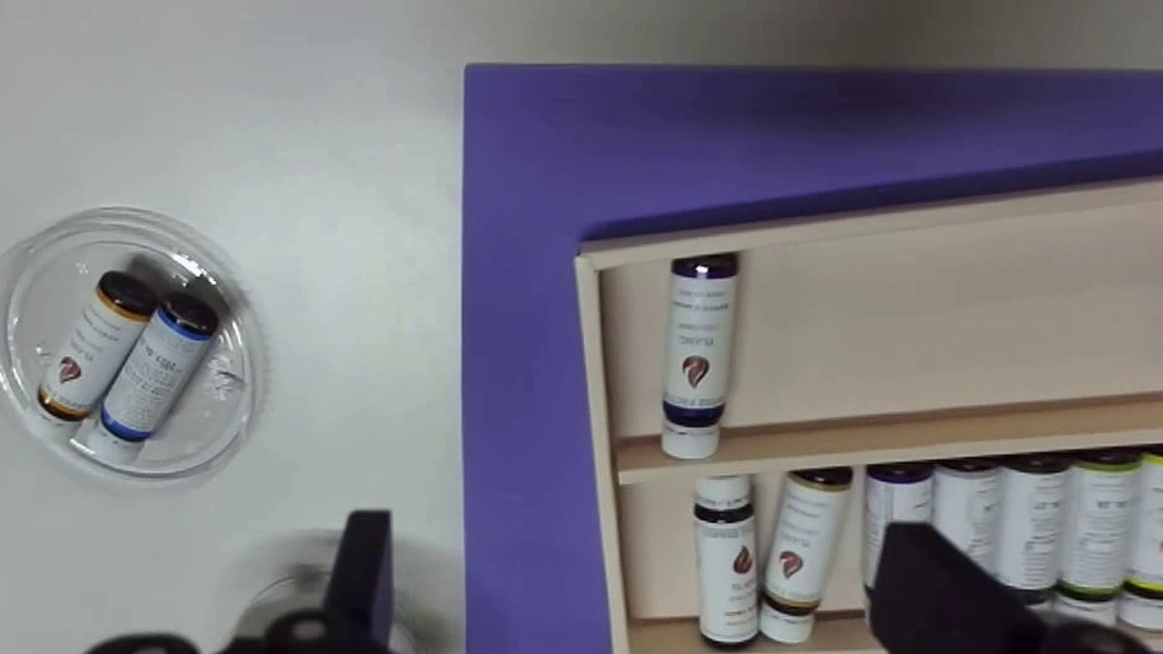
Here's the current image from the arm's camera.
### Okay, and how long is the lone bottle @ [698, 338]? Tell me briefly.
Best guess, 3.1 inches.

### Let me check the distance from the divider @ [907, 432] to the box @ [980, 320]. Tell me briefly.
~1.9 inches

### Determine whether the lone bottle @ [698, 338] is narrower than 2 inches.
Yes

